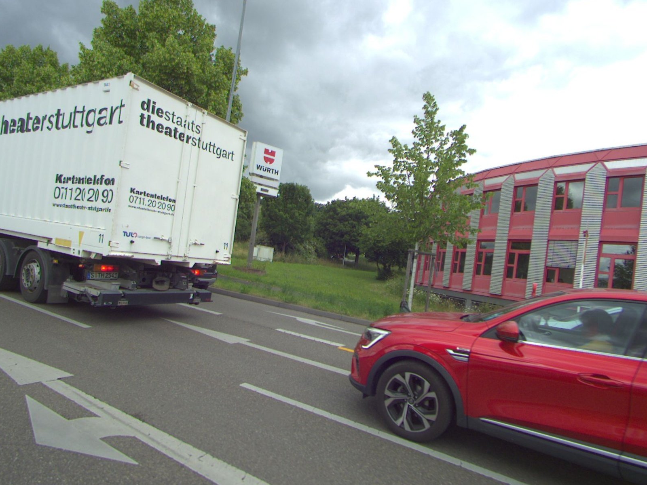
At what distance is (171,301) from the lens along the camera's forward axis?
6914mm

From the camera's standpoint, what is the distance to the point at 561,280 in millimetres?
20379

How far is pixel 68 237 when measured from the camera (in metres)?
6.21

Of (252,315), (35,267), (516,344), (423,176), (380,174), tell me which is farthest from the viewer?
(380,174)

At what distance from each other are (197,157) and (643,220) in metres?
18.4

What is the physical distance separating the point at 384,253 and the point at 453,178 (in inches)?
1308

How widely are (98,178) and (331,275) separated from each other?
33842 millimetres

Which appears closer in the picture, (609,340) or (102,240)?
(609,340)

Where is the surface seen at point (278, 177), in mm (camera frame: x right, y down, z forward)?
(-3132, -4373, 27798)

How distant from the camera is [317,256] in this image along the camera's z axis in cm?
5524

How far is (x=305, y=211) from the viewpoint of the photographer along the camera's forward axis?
49.8 metres

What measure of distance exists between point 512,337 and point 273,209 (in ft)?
148

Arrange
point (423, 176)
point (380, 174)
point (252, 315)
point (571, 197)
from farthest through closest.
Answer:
point (571, 197), point (380, 174), point (423, 176), point (252, 315)

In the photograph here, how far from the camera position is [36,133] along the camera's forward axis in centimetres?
704

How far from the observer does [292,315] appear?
1023cm

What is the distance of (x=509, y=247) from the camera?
71.1 ft

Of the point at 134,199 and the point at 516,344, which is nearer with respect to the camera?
the point at 516,344

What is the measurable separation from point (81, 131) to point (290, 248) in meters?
46.5

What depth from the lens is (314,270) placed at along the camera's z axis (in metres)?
41.4

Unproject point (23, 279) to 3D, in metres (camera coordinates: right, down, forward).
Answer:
(-5.39, 0.64, 6.93)

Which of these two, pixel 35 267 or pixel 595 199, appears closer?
pixel 35 267

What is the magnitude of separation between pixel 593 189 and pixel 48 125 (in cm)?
2064

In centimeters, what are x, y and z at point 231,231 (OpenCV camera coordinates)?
(-182, -20, 780)
